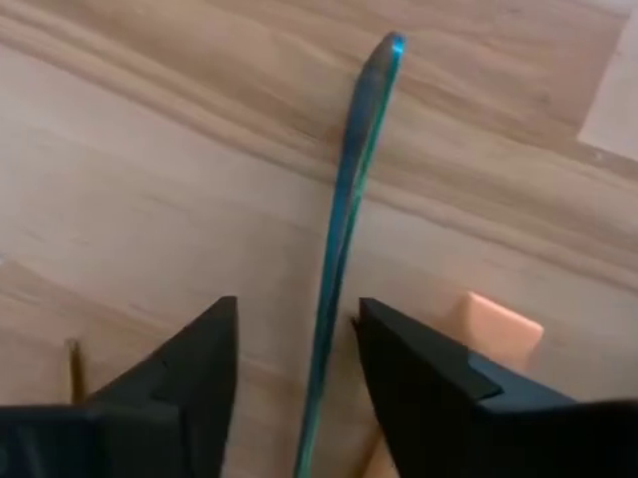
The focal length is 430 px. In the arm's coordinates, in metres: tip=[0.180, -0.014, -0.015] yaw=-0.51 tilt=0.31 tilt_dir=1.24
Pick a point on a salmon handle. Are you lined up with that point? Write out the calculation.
Salmon handle: pixel (501, 325)
Where the gripper would land: (304, 309)
Gap right in the image ≈ 0.048 m
Gap up in the image ≈ -0.003 m
Image right, in the arm's axes = (cos(yaw), sin(yaw)) = (cos(-0.51), sin(-0.51)) = (0.873, -0.488)
Image up, in the arm's axes = (-sin(yaw), cos(yaw)) = (0.488, 0.873)
Move = gap right × image right + gap up × image up = 0.048 × (0.873, -0.488) + (-0.003) × (0.488, 0.873) = (0.040, -0.026) m
Goal = tip + move = (0.180, -0.014) + (0.040, -0.026) = (0.220, -0.040) m
Distance to move = √(0.040² + (-0.026)²) = 0.048 m
Lined up (within 0.02 m)? 0.048 ≥ 0.02, so no
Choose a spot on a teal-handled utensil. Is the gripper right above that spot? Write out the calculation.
Teal-handled utensil: pixel (346, 211)
Where the gripper would land: (304, 309)
Gap right in the image ≈ 0.010 m
Gap up in the image ≈ 0.025 m
Image right, in the arm's axes = (cos(yaw), sin(yaw)) = (cos(-0.51), sin(-0.51)) = (0.873, -0.488)
Image up, in the arm's axes = (-sin(yaw), cos(yaw)) = (0.488, 0.873)
Move = gap right × image right + gap up × image up = 0.010 × (0.873, -0.488) + 0.025 × (0.488, 0.873) = (0.021, 0.017) m
Goal = tip + move = (0.180, -0.014) + (0.021, 0.017) = (0.201, 0.003) m
Distance to move = √(0.021² + 0.017²) = 0.027 m
Lined up (within 0.02 m)? 0.027 ≥ 0.02, so no
